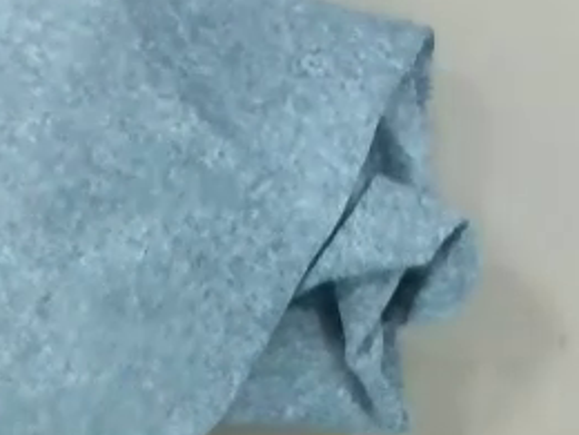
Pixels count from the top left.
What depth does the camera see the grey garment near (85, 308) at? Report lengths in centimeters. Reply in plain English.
Looking through the camera, the grey garment near (85, 308) is about 17.7 centimeters away.
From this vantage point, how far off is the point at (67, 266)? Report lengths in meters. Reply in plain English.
The z-distance from the camera to the point at (67, 266) is 0.177 meters.
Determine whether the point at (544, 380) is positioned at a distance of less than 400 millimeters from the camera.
Yes
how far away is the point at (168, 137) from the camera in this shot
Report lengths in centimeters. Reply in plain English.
The z-distance from the camera to the point at (168, 137) is 17.1 centimeters.
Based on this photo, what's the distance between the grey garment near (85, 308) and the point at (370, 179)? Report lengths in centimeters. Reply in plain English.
Between the grey garment near (85, 308) and the point at (370, 179), the distance is 7.0 centimeters.
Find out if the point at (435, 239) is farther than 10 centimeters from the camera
Yes
